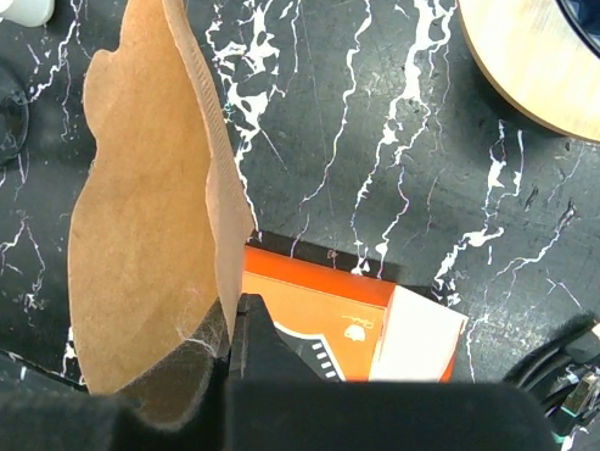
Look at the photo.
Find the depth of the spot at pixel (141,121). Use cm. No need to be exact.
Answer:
~11 centimetres
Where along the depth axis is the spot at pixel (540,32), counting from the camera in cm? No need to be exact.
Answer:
~17 centimetres
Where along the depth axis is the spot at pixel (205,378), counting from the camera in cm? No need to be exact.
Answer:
~8 centimetres
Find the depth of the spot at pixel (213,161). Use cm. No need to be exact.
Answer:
~10 centimetres
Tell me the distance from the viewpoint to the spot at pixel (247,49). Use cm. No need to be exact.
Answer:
~34 centimetres
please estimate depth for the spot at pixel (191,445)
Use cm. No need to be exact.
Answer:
~5 centimetres
